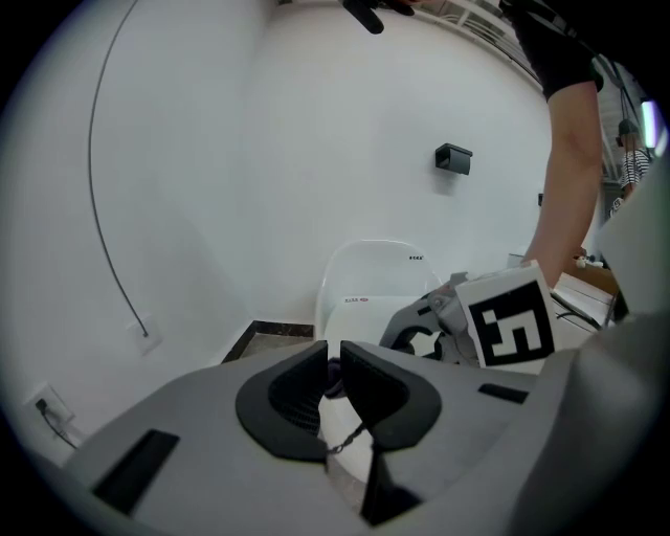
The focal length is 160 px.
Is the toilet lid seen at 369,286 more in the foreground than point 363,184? yes
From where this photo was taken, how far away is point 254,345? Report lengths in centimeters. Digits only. 76.4
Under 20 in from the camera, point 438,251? no
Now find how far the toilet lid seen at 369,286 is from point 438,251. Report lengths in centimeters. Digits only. 56.5
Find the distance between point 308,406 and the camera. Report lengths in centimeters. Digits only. 7.9
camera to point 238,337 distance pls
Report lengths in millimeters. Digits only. 688
